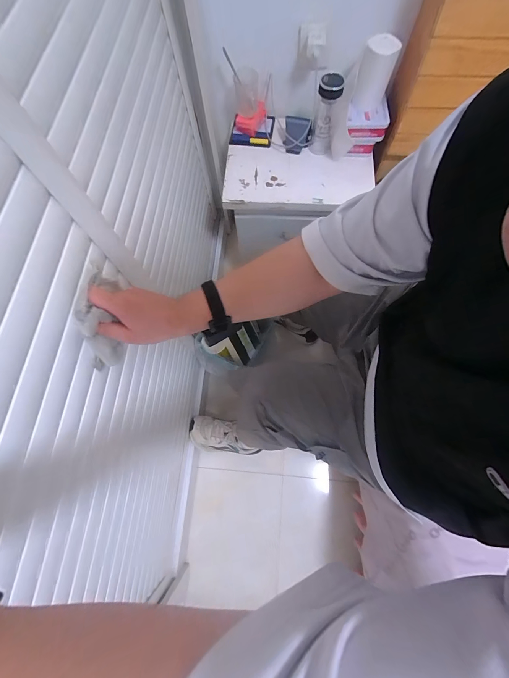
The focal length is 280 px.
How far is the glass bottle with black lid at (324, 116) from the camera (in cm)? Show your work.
Edge pixels: (335, 72), (317, 154)
True size: about 24.0 cm
Size in the image = sqrt((335 - 317)^2 + (154 - 72)^2) = 84 px
Distance = focal length * true size / size in the image = 280 * 24.0 / 84 = 80.0 cm
